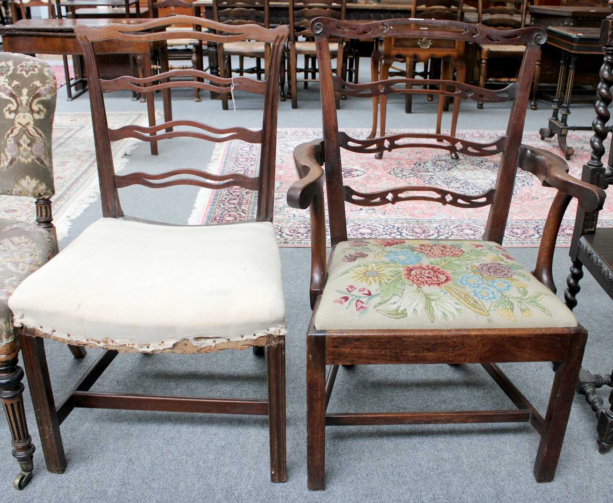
Q: What distance separates the chair arm rest at (560, 177) from the camera (cm)? No need to be exact.
A: 177 cm
Q: What depth would a depth sensor at the camera report for point (378, 330) (cm)? No need to be exact.
A: 163 cm
Q: Can you tell how far point (315, 417) is from the camera (cm)? No need to be exact.
A: 171 cm
Q: From this vantage point, how far off is the cream calico seat cover at (159, 287) (cm)? No need to be exact.
A: 166 cm
Q: Estimate depth: the floral tapestry upholstery at (435, 288). Answer in cm. No need to be exact.
A: 171 cm
Q: Does the camera see point (298, 411) at a greater distance than point (1, 368)?
A: Yep
Q: How long would a straight line from point (378, 330) to the chair arm rest at (560, 177) be (cm)? No need to be exact.
A: 49 cm
